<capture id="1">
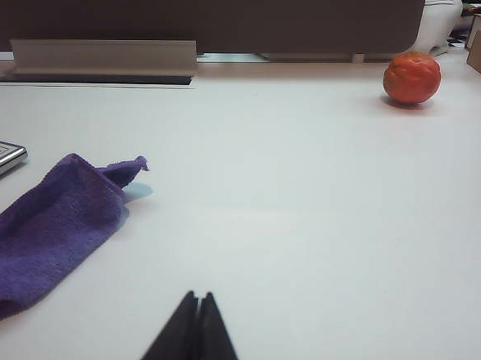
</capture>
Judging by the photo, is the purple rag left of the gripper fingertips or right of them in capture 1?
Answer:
Left
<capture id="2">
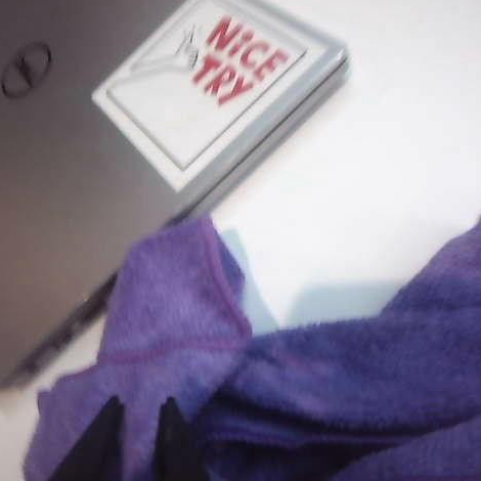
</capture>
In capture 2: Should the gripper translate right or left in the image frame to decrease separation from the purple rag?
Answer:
Right
